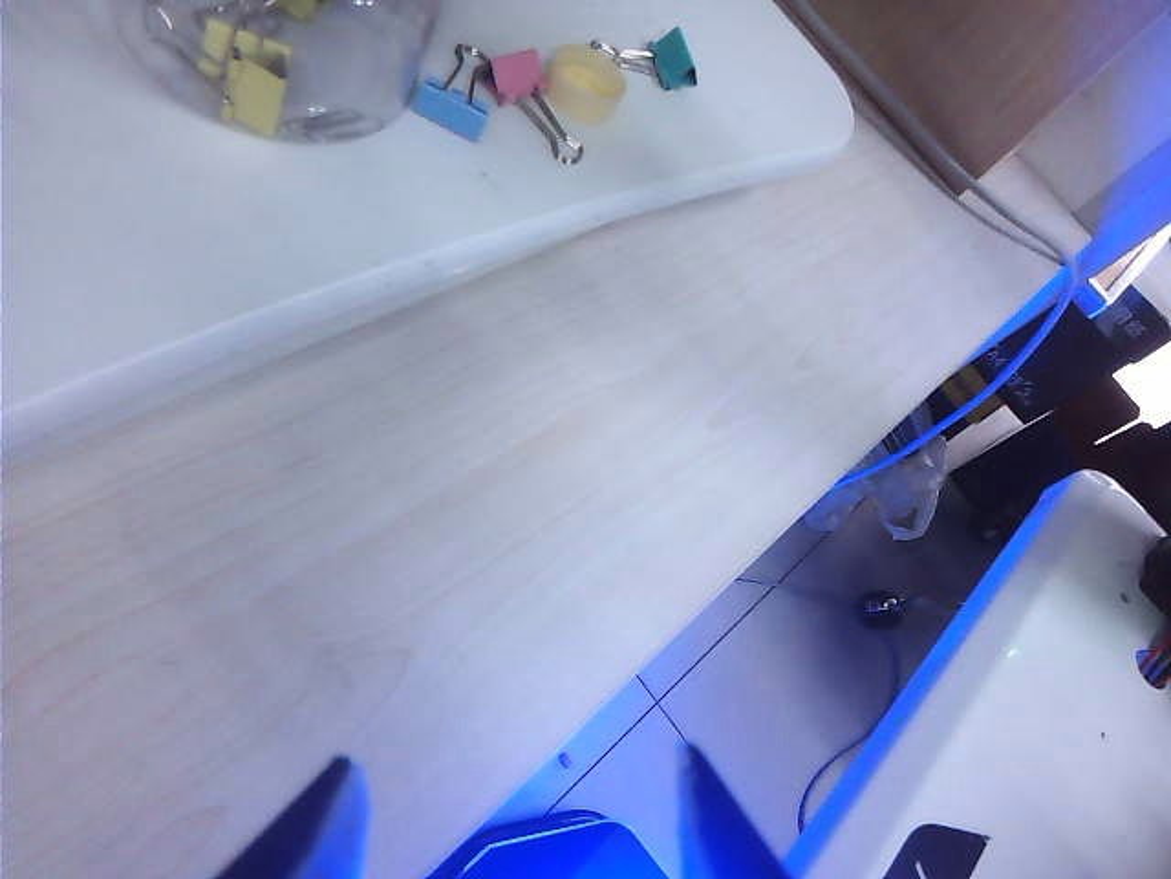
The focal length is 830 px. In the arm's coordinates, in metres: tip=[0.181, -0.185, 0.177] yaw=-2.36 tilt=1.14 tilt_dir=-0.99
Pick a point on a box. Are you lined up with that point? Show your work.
Box: at (339, 83)
Where the gripper would land if it went straight down: below the image
Gap right in the image ≈ -0.049 m
Gap up in the image ≈ 0.244 m
Image right, in the arm's axes = (cos(yaw), sin(yaw)) = (cos(-2.36), sin(-2.36)) = (-0.710, -0.704)
Image up, in the arm's axes = (-sin(yaw), cos(yaw)) = (0.704, -0.710)
Move = gap right × image right + gap up × image up = -0.049 × (-0.710, -0.704) + 0.244 × (0.704, -0.710) = (0.207, -0.139) m
Goal = tip + move = (0.181, -0.185) + (0.207, -0.139) = (0.388, -0.324) m
Distance to move = √(0.207² + (-0.139)²) = 0.249 m
Lined up (within 0.02 m)? 0.249 ≥ 0.02, so no
